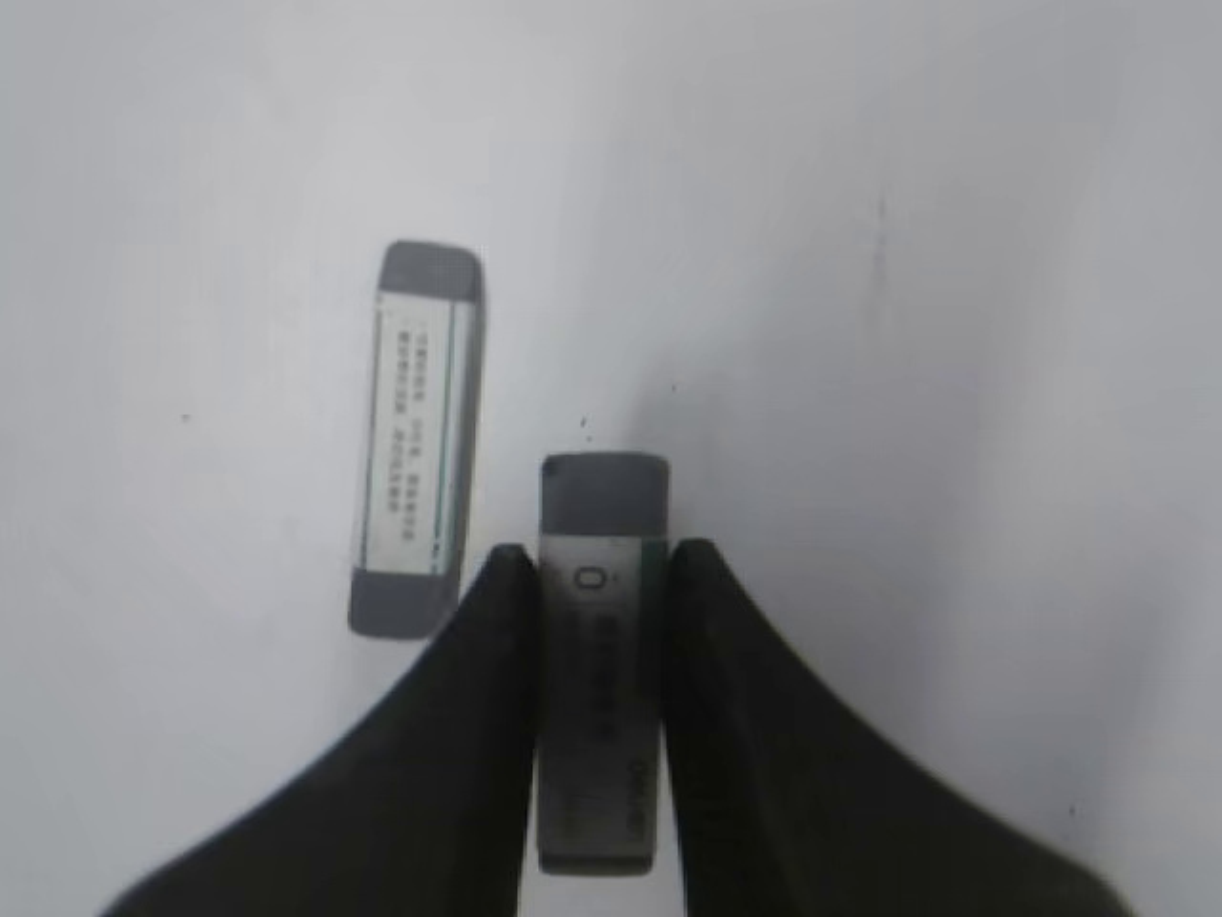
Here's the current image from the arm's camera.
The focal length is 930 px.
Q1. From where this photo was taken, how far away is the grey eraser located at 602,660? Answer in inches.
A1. 4.1 inches

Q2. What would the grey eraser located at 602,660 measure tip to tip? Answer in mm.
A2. 49 millimeters

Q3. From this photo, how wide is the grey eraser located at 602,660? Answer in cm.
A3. 1.2 centimeters

